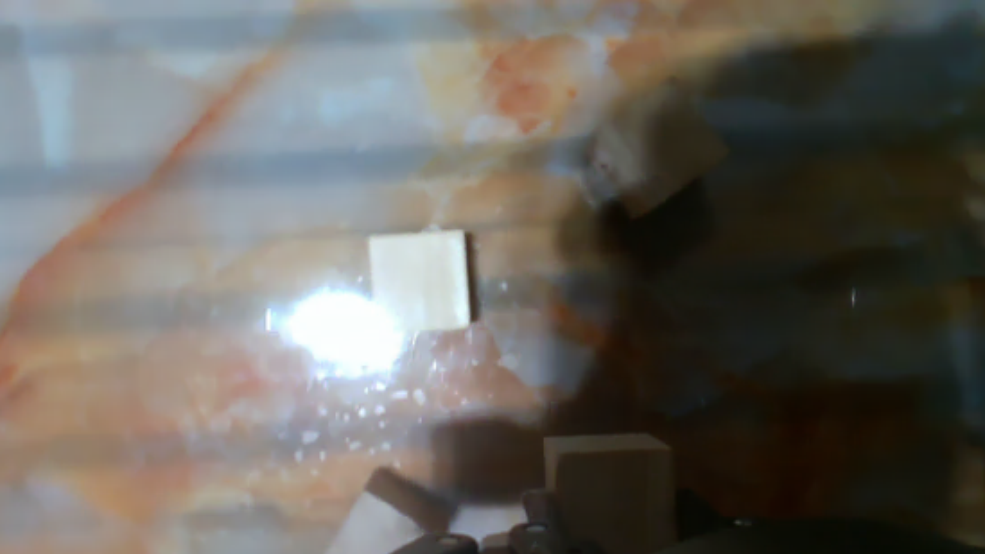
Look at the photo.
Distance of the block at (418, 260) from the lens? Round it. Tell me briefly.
The depth is 24 centimeters.
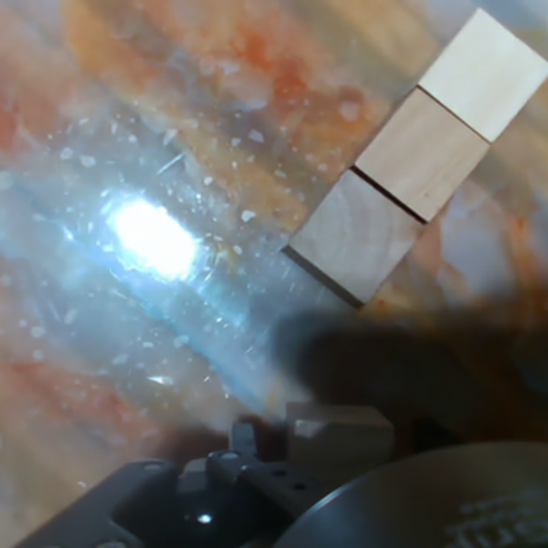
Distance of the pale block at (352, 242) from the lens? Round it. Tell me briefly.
The depth is 21 centimeters.
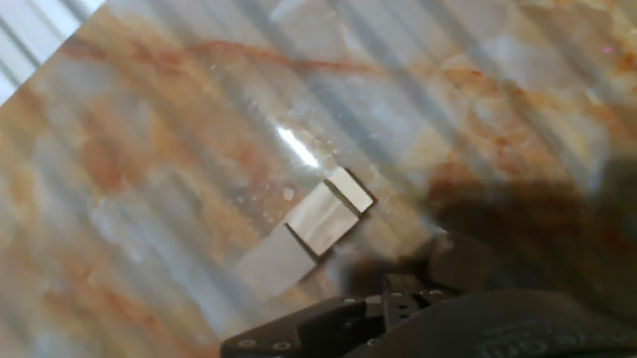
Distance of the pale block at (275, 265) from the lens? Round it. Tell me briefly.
The depth is 24 centimeters.
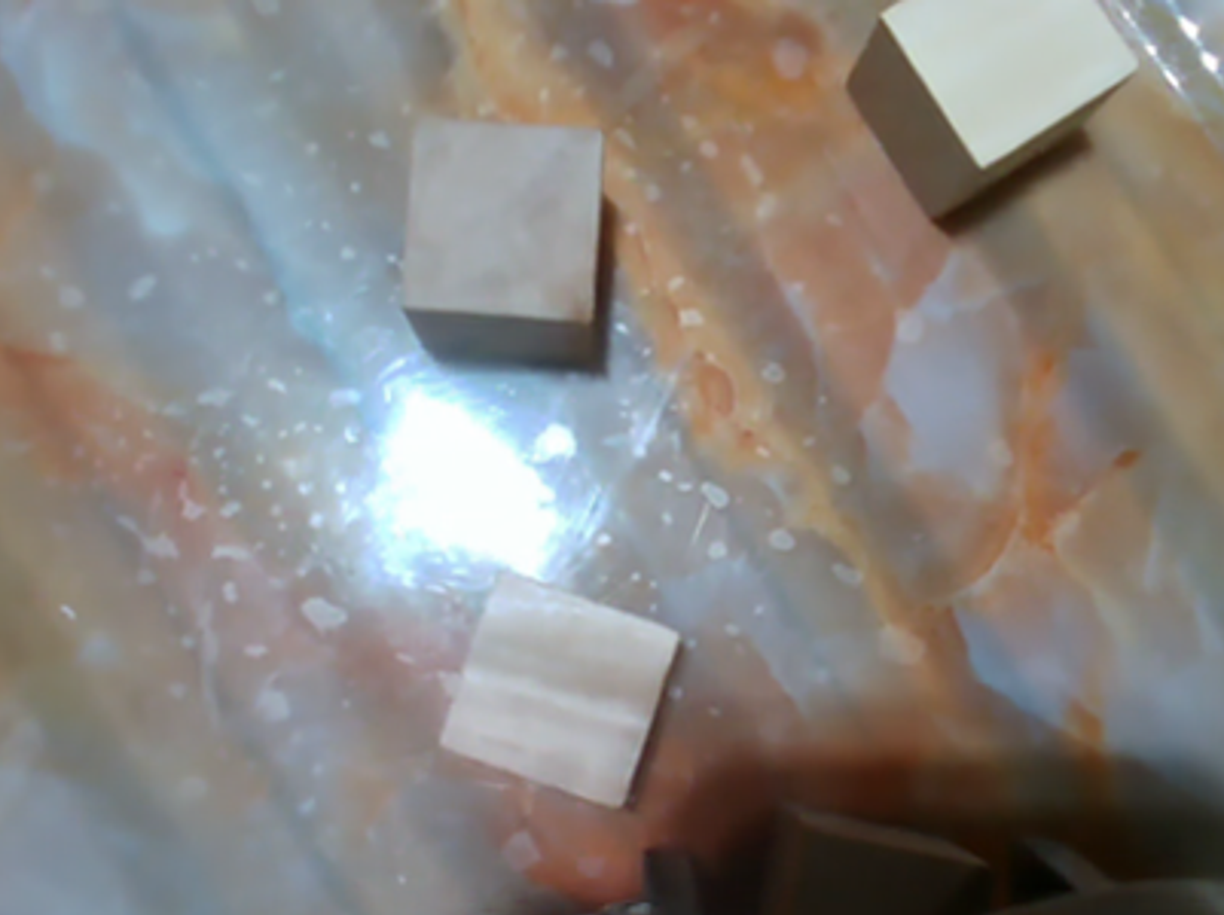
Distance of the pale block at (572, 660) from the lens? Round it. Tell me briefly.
The depth is 21 centimeters.
